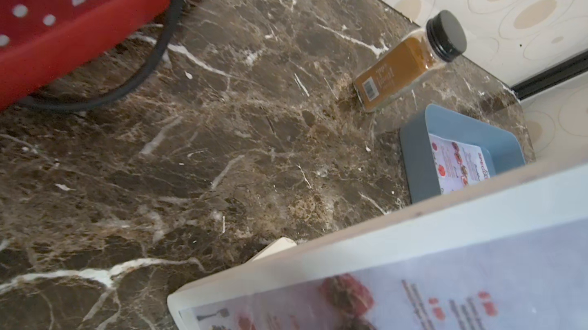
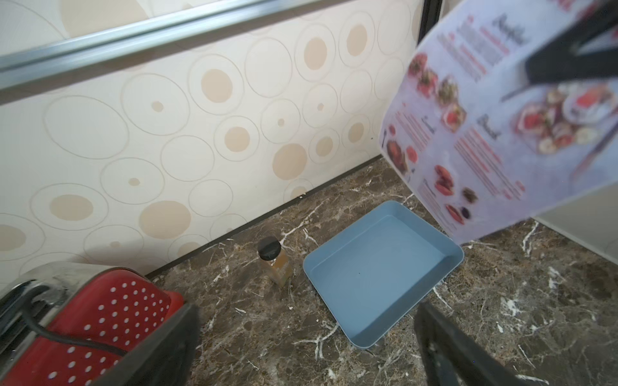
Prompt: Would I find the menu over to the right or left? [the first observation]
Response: right

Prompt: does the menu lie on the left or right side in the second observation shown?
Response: right

